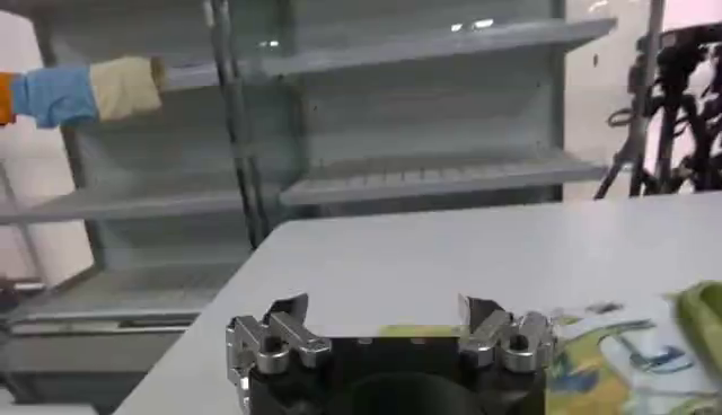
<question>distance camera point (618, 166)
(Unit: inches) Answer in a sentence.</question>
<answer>The depth of point (618, 166) is 49.6 inches.</answer>
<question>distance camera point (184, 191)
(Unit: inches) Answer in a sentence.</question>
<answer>The depth of point (184, 191) is 48.4 inches.</answer>
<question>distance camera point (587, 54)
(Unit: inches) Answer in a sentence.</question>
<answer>The depth of point (587, 54) is 48.6 inches.</answer>
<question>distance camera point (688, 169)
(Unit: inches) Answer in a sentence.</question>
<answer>The depth of point (688, 169) is 39.7 inches.</answer>
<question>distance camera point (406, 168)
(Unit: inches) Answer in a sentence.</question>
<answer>The depth of point (406, 168) is 47.1 inches.</answer>
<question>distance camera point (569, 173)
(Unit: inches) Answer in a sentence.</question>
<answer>The depth of point (569, 173) is 39.2 inches.</answer>
